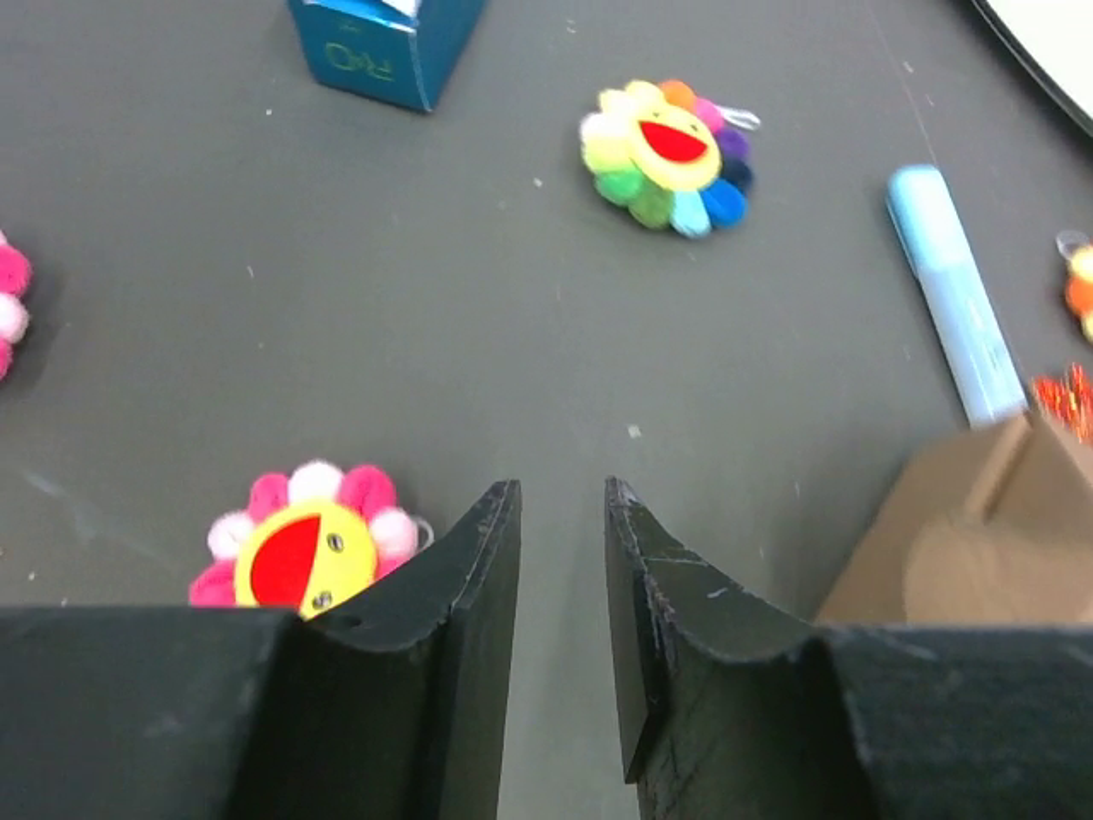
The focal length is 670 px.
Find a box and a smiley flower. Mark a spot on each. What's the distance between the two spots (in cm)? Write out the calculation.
Box: at (385, 50), depth ≈ 23.2 cm
Smiley flower: at (661, 152), depth ≈ 25.3 cm
Offset in the image plane ≈ 10.4 cm
Depth offset = 25.3 - 23.2 = 2.1 cm
Distance = √(offset in the image plane² + depth offset²) = √(10.4² + 2.1²) = 10.6 cm
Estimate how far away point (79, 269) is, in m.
0.22
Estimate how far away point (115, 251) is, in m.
0.22
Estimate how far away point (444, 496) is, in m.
0.22
